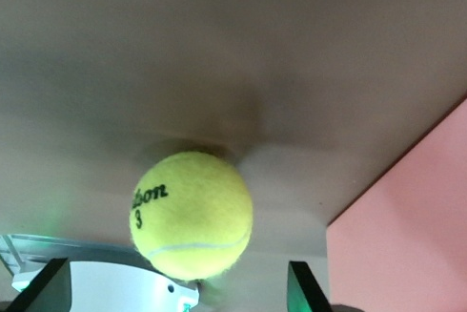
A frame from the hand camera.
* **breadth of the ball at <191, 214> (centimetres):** 6
